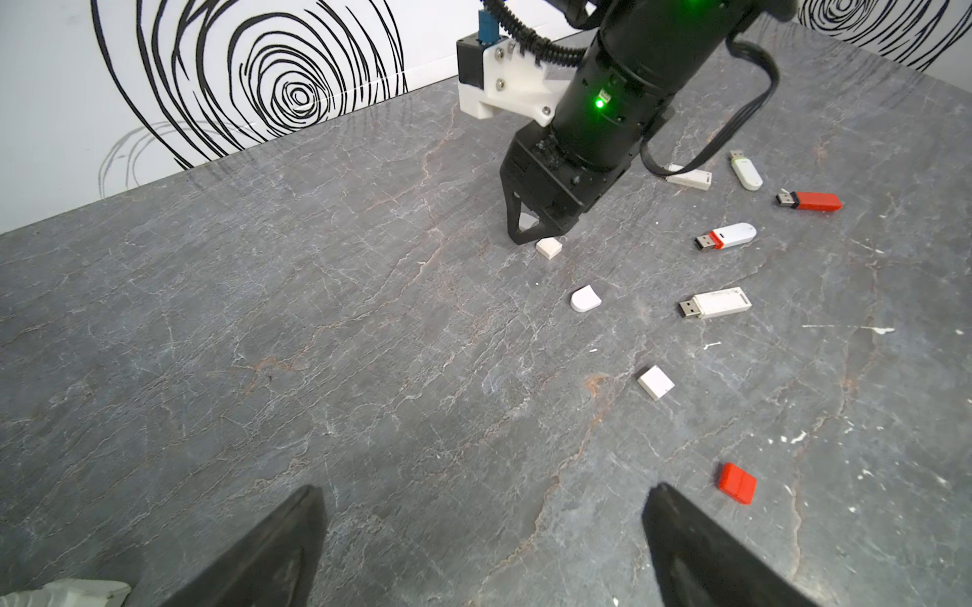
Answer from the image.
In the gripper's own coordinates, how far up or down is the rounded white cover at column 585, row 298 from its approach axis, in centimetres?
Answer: Go 3.3 centimetres down.
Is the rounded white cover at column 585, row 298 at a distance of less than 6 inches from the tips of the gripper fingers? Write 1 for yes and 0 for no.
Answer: 0
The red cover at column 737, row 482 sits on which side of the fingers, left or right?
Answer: The red cover at column 737, row 482? right.
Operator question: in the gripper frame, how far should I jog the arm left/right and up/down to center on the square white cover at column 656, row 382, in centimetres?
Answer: Move the gripper 12.4 centimetres right and 6.7 centimetres down.
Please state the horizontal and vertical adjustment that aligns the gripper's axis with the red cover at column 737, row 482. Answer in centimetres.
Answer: In the tool frame, pointing the fingers straight at the red cover at column 737, row 482 calls for a shift of 15.8 centimetres right and 9.8 centimetres down.
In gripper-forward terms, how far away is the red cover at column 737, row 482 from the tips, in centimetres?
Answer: Close to 7.9 centimetres.
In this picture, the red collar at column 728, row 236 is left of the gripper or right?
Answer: That's right.
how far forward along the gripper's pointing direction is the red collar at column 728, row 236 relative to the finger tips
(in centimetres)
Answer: 24.0 centimetres forward.
